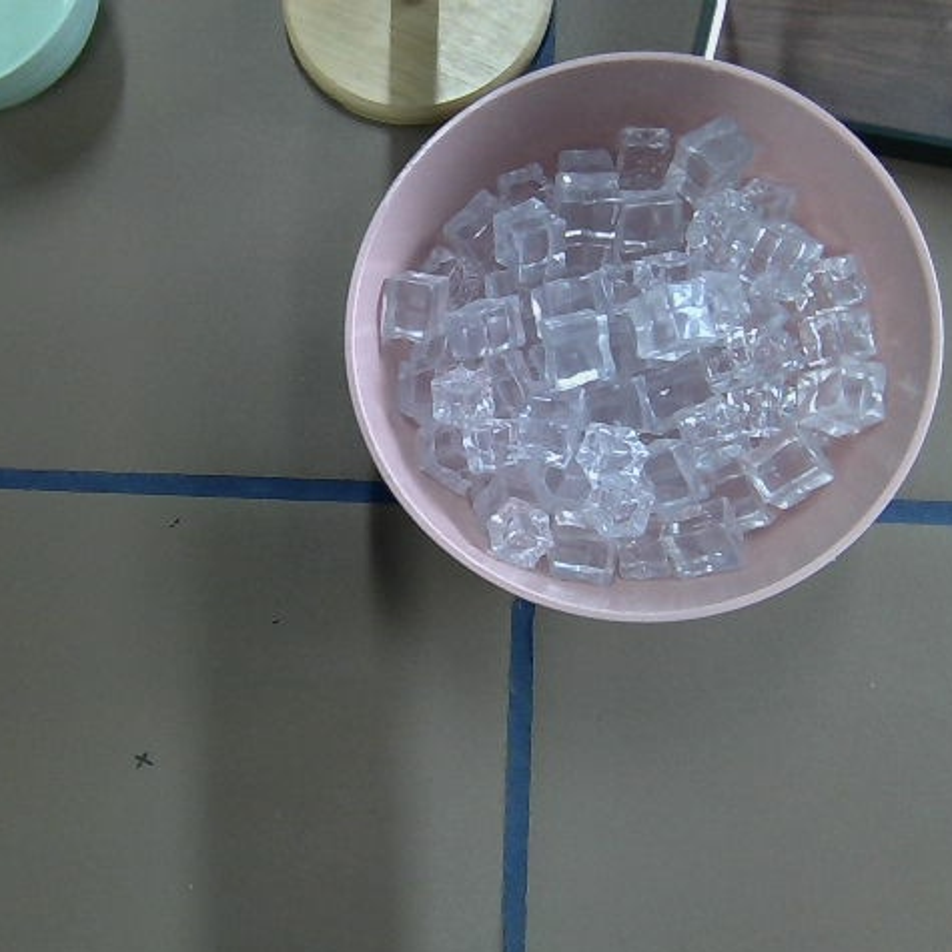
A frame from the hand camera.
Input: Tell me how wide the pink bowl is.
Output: 20 cm
